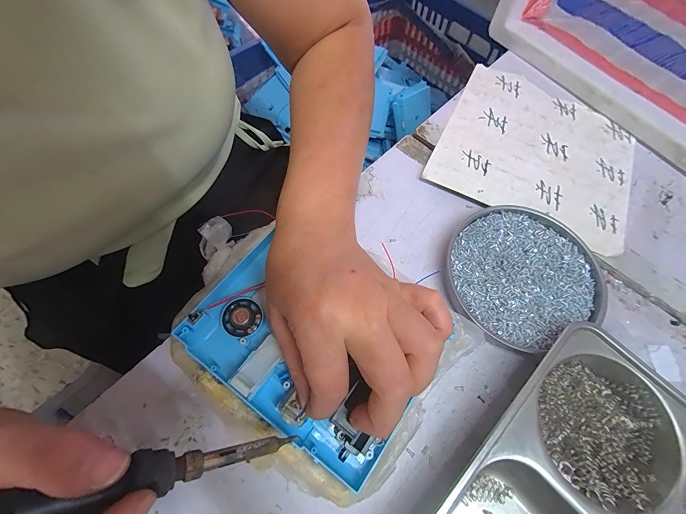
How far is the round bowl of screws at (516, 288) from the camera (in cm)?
29.2
